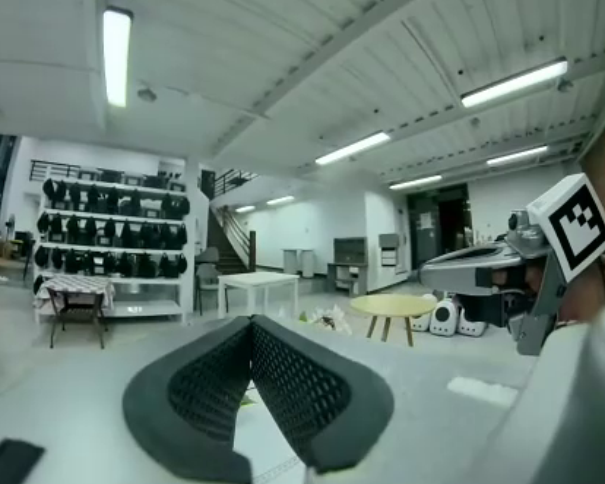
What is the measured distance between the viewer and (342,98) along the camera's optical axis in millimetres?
2426

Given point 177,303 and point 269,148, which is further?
point 269,148

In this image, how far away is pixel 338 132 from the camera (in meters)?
3.312

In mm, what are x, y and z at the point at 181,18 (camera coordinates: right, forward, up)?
(-856, 1017, 1757)

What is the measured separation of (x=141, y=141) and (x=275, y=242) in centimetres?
435.3

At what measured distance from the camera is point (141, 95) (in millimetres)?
1410

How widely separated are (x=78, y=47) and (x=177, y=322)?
11.450 feet

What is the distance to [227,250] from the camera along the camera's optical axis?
18.399 feet

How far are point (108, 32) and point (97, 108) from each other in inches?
58.68

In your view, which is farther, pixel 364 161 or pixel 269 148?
pixel 364 161

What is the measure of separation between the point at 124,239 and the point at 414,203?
268.35 inches

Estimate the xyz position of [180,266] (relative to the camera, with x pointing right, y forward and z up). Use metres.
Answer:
(-1.658, 2.763, -0.392)

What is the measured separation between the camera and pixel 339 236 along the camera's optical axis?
542.9 centimetres

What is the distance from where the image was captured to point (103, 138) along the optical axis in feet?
7.291

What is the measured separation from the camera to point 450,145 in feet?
12.289

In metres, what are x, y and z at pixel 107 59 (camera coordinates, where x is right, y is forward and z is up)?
(-1.426, 0.890, 1.376)

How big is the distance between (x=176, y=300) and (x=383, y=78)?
13.916ft

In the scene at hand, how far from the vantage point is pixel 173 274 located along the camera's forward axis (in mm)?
2772

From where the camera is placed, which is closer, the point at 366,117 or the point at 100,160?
the point at 366,117

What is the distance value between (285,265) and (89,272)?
4.569 meters

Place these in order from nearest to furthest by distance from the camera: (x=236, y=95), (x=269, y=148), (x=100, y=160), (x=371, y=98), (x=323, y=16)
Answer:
(x=323, y=16)
(x=236, y=95)
(x=371, y=98)
(x=269, y=148)
(x=100, y=160)

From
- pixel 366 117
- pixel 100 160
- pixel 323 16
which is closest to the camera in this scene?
pixel 323 16

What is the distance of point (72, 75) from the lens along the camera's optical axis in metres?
1.090
